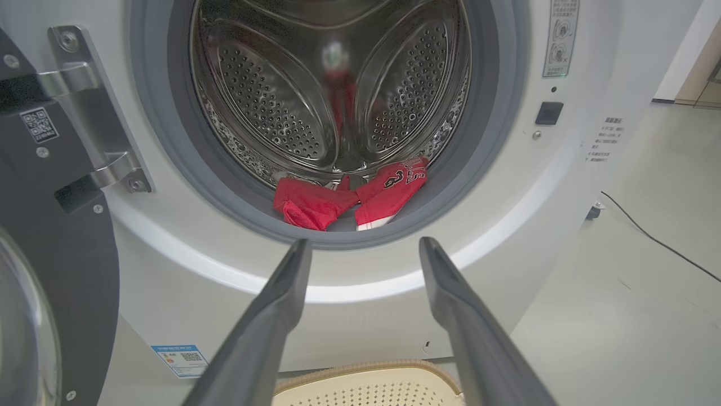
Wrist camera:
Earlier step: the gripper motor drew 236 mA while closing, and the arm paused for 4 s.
If I'm looking through this camera, how far away is the spot at (401, 197), in millimetres? 301 mm.
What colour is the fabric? The fabric is red, with some black and white details.
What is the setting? It is an indoor space with a smooth, light grey floor.
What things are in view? In view are a front-loading washing machine with its door open, red fabric, a cream basket with holes, a black cable and two gripper fingers.
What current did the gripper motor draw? The gripper motor drew 236 mA while closing.
